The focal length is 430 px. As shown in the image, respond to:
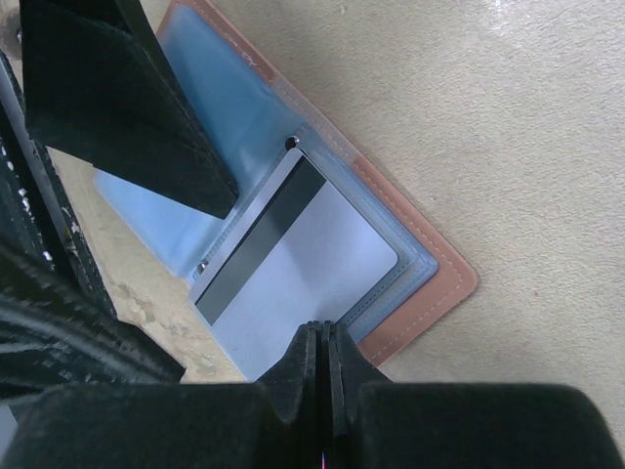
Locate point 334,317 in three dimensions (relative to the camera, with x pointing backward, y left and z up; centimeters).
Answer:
(-15.2, -0.8, -3.0)

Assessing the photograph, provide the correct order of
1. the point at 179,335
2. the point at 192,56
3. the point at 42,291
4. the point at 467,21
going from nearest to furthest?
the point at 42,291 < the point at 467,21 < the point at 192,56 < the point at 179,335

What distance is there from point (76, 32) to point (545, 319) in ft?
0.551

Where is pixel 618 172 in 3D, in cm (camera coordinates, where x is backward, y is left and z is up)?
(-11.3, -8.5, 1.7)

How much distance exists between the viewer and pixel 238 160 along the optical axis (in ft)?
0.537

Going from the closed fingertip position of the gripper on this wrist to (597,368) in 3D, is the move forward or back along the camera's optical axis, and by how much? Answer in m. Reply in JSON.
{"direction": "back", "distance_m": 0.021}

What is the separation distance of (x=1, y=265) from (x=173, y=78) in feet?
0.294

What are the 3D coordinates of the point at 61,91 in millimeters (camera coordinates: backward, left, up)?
(-141, 82, 47)

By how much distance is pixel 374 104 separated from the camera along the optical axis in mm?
144

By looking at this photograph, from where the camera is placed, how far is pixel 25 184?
257 millimetres

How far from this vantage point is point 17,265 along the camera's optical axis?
78mm

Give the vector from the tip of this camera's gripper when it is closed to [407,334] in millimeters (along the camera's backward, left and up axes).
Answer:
(-3, -30, 2)

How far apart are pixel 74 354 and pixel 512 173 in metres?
0.125

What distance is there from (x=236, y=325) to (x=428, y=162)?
0.100m

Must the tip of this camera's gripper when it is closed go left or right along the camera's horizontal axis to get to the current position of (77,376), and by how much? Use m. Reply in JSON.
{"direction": "left", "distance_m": 0.057}

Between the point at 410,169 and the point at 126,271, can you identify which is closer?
the point at 410,169

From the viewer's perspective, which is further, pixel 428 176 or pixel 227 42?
pixel 227 42

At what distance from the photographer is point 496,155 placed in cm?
12.8

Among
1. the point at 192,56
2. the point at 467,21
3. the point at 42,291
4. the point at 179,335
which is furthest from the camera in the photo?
the point at 179,335

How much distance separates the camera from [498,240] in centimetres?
13.2

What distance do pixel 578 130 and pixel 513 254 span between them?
4.0 centimetres

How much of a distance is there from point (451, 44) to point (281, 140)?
6.5 cm

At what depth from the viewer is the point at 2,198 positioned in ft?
0.880

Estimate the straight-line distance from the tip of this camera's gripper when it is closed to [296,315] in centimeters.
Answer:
1.9

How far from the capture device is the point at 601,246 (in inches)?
4.65

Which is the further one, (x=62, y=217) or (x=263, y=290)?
(x=62, y=217)

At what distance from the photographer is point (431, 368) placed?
0.496 ft
